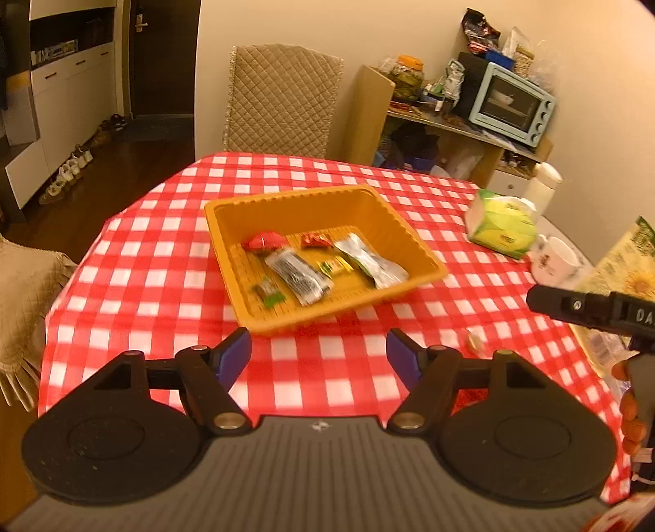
### Of pixel (206, 86) and pixel (246, 377), is the latter farther from the camera? Yes or no?
No.

### Determine whether pixel (508, 175) or pixel (409, 510) is closer to the camera.
Pixel (409, 510).

### Depth reading at pixel (294, 138) in centimetres?
117.2 cm.

